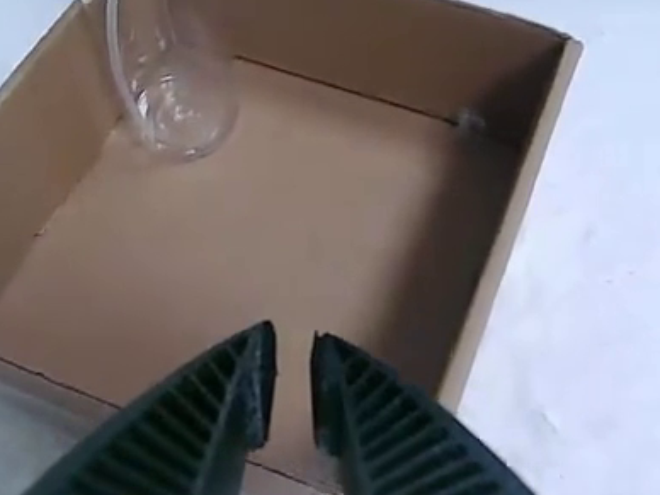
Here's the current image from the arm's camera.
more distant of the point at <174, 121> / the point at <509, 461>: The point at <174, 121>.
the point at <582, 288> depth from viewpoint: 9.9 inches.
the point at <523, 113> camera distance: 10.6 inches.
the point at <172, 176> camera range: 10.8 inches.
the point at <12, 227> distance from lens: 9.8 inches.
